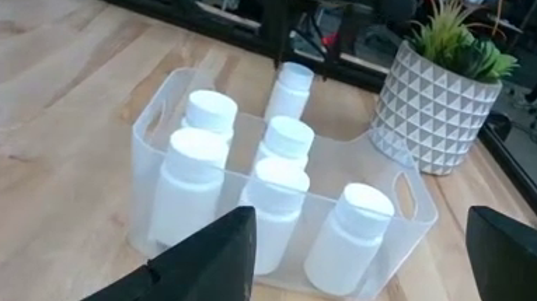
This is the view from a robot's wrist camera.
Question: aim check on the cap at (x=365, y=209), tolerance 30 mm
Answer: No

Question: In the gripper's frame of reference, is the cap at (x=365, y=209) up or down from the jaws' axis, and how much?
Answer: 73 mm down

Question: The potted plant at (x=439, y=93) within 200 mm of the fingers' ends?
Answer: No

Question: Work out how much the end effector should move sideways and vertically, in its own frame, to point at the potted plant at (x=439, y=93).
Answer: 112 mm to the right, 58 mm down

